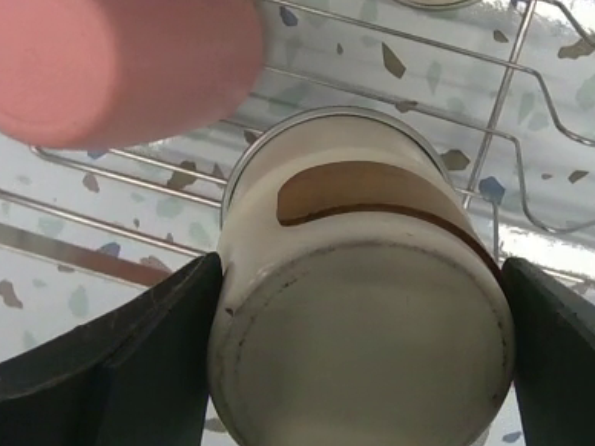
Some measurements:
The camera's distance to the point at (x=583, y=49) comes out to 26 centimetres.
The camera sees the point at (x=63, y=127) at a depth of 18 centimetres.
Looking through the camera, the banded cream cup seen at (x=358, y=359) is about 12 centimetres away.
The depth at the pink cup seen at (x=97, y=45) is 17 centimetres.
